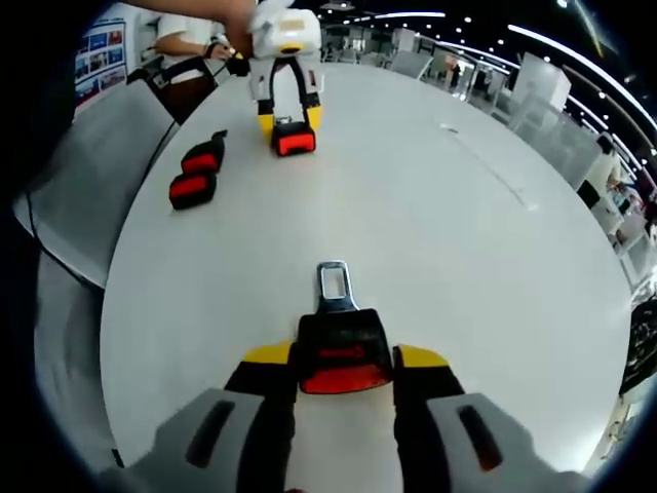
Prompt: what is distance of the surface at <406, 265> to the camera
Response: Around 0.169 m

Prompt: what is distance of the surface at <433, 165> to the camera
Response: Around 0.270 m

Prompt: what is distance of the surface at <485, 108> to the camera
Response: Around 3.131 m

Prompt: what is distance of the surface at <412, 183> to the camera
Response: Around 0.236 m

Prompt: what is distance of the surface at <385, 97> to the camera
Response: Around 0.502 m

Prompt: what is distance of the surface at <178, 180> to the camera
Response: Around 0.173 m

